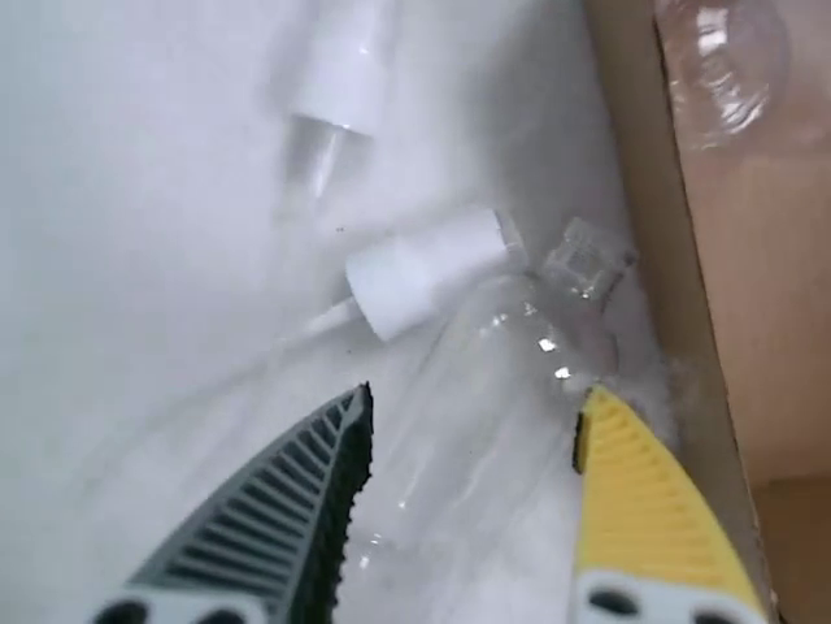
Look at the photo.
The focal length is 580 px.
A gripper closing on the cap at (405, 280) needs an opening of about 21 millimetres.
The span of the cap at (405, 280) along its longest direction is 48 millimetres.
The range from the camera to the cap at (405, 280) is 165 millimetres.
